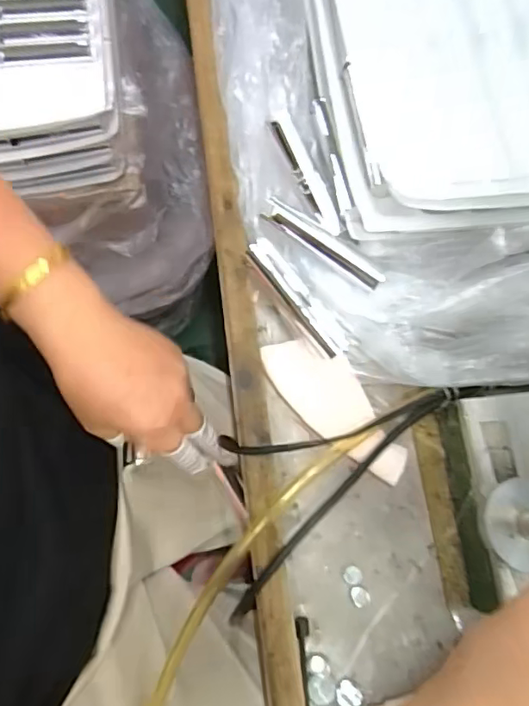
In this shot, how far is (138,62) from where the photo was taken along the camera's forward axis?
72.3 centimetres

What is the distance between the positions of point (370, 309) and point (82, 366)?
188mm

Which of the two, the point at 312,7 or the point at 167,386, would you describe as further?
the point at 312,7

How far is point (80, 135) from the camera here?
1.807 ft

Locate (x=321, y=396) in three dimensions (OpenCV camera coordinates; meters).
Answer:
(0.039, 0.030, 0.378)

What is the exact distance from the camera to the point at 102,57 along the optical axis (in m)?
0.543

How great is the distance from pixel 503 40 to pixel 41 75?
419 millimetres

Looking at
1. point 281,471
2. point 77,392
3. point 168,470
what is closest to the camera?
point 77,392

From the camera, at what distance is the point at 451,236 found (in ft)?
1.188

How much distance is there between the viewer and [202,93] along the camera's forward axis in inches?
15.88

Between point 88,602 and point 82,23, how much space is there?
0.533 m

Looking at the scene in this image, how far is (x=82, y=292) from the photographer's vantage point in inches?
12.80

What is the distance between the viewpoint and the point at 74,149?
0.567 m

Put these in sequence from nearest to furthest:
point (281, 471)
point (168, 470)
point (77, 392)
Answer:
point (77, 392)
point (281, 471)
point (168, 470)

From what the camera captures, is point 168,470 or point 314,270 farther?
point 168,470

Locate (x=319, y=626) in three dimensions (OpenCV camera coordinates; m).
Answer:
(0.033, 0.166, 0.346)

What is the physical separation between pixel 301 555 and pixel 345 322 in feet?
0.501

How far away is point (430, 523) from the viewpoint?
36.4 centimetres

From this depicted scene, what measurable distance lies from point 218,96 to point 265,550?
310 millimetres

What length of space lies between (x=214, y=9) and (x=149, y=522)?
1.315 feet

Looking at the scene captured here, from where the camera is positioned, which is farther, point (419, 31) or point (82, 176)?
point (82, 176)

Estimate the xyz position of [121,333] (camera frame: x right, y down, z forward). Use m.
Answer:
(-0.087, -0.012, 0.333)

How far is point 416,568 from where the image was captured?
0.359 meters
